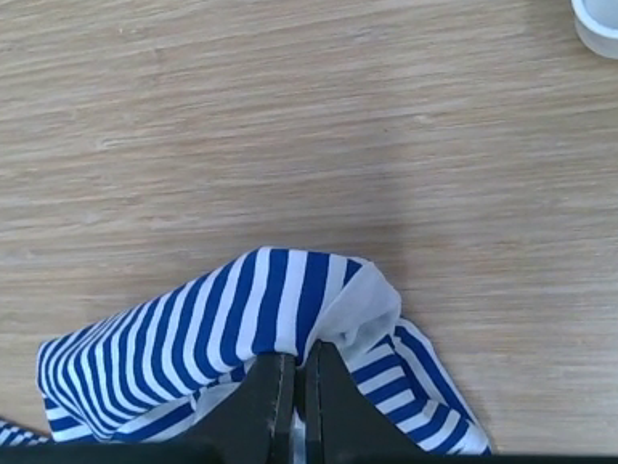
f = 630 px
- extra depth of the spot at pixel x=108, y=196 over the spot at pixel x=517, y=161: 5.7 cm
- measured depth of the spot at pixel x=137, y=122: 30.6 cm
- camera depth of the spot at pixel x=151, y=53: 30.4 cm
